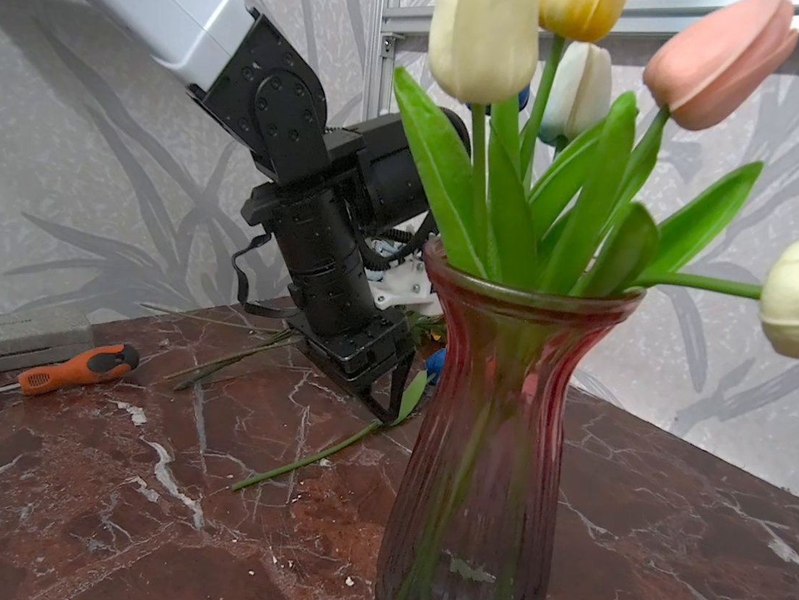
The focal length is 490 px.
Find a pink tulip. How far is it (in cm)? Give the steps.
Position in the image: (725, 52)
Edge pixels: (696, 22), (757, 87)
Apparent span = sqrt((757 - 696)**2 + (87 - 22)**2) = 89 px
True span ~ 3.1 cm
Depth = focal length * true span / apparent span = 490 * 3.1 / 89 = 17.1 cm
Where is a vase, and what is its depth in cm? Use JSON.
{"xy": [468, 536], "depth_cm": 24.3}
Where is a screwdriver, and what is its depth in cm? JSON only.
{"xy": [104, 362], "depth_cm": 49.0}
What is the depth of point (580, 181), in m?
0.190
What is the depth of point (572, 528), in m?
0.403
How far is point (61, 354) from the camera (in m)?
0.509
